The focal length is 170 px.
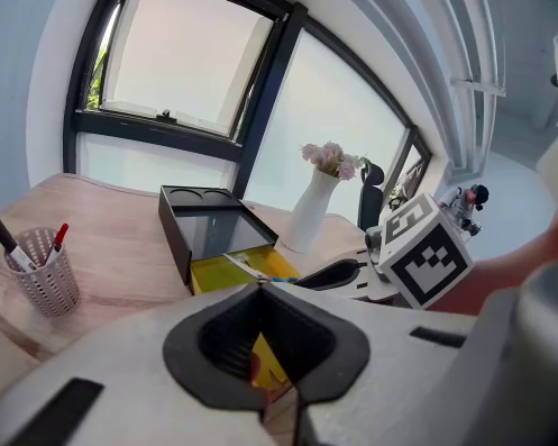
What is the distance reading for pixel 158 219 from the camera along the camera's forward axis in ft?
1.212

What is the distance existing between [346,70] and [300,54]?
40.0 cm

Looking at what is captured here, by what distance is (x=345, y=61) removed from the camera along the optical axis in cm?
84.5

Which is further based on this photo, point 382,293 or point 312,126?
point 312,126

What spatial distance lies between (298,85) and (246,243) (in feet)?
3.329

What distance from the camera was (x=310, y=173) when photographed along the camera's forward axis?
123.9cm

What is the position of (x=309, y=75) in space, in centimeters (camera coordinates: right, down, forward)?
(21.7, -89.9, 82.4)

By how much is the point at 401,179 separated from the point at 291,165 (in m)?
2.176

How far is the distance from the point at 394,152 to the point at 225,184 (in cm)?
183.5

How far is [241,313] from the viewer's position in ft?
0.289

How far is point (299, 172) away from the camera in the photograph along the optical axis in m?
1.186

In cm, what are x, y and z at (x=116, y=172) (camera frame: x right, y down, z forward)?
(-83.5, -24.1, 61.3)

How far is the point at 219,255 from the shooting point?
0.284 m

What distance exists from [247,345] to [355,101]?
1525 millimetres

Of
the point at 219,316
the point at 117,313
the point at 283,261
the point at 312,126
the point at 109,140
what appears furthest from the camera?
the point at 312,126

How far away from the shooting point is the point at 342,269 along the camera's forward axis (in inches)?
8.71

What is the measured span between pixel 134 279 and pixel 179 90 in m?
0.981

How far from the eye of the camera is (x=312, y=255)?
526mm

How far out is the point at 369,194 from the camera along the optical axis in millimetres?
1050

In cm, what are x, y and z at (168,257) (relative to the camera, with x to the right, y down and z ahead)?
(-21.6, 7.5, 29.5)

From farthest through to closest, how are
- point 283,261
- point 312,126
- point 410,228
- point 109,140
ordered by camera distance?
point 312,126 → point 109,140 → point 283,261 → point 410,228

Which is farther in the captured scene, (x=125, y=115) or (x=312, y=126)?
(x=312, y=126)

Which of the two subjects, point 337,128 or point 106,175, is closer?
point 106,175
